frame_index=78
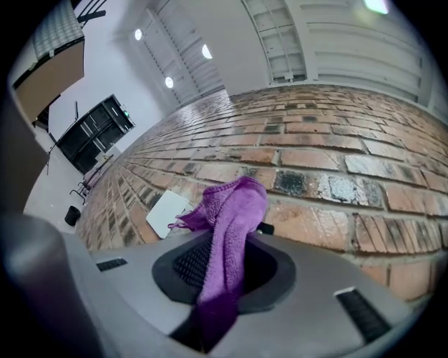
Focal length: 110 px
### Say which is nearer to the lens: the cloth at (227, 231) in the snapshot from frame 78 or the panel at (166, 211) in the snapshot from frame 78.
cloth

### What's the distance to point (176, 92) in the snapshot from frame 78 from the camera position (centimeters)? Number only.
423.2

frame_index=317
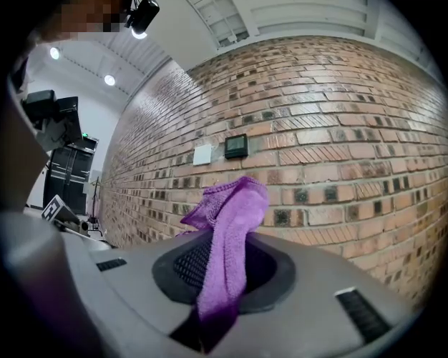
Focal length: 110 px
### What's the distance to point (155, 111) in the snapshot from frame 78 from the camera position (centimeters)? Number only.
429.0

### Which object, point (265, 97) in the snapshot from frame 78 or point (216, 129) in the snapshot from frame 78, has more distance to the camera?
point (265, 97) in the snapshot from frame 78

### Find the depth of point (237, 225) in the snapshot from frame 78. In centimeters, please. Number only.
9.3

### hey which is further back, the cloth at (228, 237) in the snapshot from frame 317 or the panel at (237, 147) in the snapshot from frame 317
panel

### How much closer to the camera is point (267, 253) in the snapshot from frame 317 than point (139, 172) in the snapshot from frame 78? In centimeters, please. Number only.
41.9

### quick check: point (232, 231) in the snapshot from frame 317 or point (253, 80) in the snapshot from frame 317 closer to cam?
point (232, 231) in the snapshot from frame 317

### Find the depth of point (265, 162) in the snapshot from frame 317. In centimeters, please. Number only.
33.8

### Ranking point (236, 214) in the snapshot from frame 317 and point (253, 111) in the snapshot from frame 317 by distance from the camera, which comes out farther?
point (253, 111) in the snapshot from frame 317

